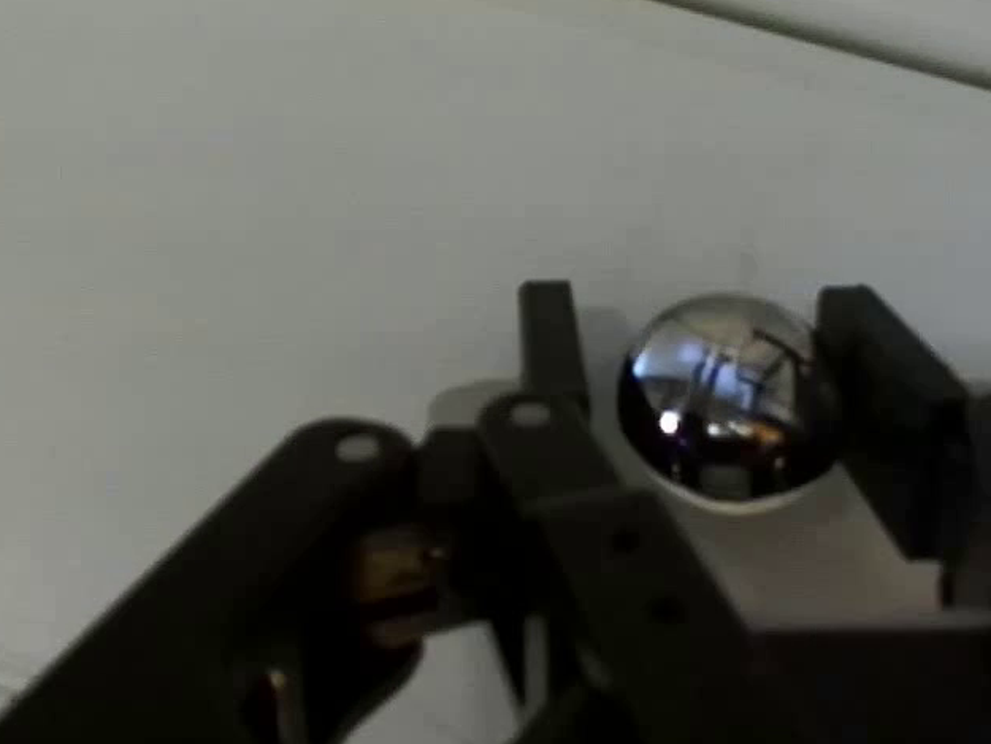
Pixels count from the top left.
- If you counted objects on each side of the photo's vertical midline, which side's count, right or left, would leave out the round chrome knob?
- left
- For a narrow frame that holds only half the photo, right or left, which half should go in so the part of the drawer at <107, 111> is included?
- left
